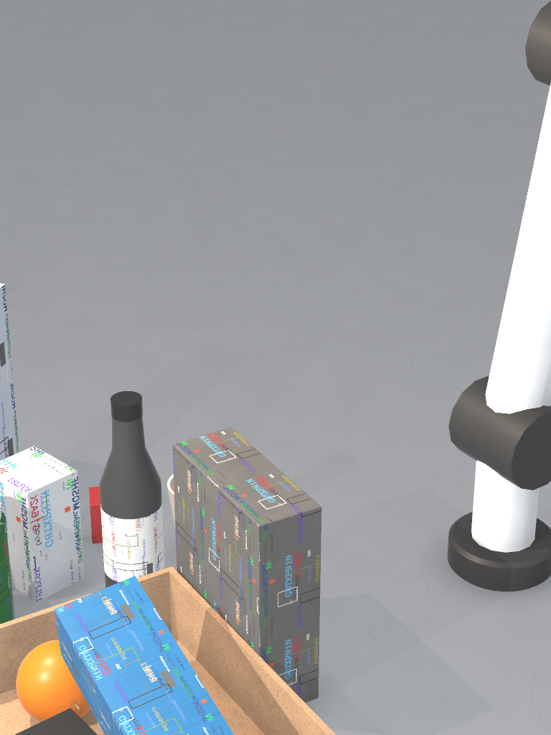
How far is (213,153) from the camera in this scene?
278.9 cm

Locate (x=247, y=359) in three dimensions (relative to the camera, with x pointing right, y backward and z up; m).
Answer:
(-0.037, -2.054, 0.011)

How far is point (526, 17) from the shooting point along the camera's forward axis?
143.82 inches

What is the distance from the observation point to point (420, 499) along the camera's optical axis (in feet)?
5.712

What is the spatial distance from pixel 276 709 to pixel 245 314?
0.912 meters

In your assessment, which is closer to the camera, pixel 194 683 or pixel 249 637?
pixel 194 683

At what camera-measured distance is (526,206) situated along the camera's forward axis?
1.472 m

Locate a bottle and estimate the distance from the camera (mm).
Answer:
(130, 497), 1481 mm

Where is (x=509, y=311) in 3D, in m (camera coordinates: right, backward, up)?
(0.226, -1.499, 0.055)

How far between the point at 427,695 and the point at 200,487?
0.289 meters

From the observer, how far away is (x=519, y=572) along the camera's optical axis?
1.570m

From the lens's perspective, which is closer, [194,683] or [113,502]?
[194,683]

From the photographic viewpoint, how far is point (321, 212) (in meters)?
2.531

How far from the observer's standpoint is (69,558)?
1.578 metres

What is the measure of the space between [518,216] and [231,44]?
1151mm

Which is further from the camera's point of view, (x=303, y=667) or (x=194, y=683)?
(x=303, y=667)

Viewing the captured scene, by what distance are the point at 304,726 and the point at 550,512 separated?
20.31 inches

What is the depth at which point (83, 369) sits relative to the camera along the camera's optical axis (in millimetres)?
2027
